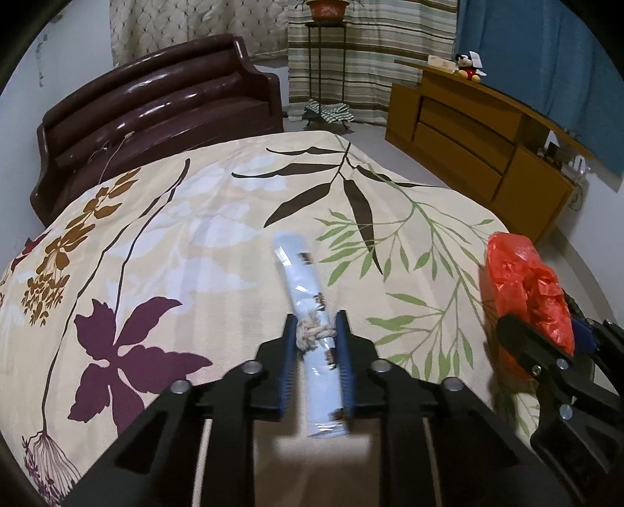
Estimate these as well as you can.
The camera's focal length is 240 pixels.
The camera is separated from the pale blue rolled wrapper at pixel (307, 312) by 116 mm.
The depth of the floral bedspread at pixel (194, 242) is 163 mm.
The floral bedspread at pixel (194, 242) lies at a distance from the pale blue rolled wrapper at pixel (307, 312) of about 107 mm.
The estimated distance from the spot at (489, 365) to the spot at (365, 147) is 1712 mm.
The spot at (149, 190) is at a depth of 243 mm.
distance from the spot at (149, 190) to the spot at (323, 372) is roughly 295 mm
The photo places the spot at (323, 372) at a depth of 102 mm.
